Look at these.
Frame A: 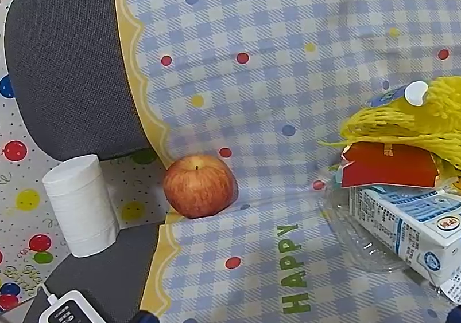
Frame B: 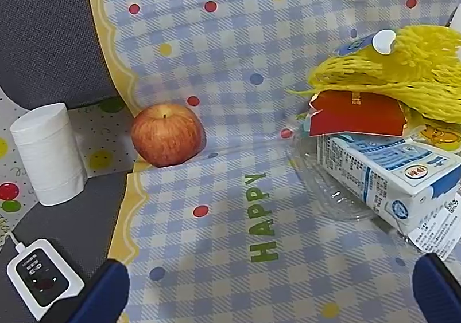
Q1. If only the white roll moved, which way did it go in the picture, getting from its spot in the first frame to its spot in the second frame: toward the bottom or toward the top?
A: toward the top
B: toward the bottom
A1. A

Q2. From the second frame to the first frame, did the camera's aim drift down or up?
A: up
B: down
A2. A

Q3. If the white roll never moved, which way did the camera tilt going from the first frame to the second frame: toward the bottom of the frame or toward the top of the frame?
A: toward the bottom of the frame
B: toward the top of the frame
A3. A

